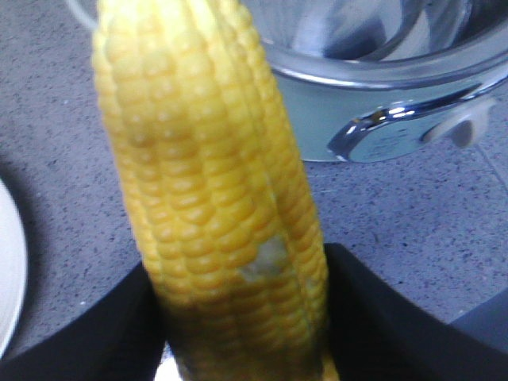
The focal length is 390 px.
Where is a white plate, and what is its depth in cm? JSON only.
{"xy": [13, 246], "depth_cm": 26.0}
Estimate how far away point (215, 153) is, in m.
0.08
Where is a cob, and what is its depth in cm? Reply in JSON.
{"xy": [217, 200], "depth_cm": 8.1}
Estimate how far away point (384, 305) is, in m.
0.08
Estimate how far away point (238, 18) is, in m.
0.08
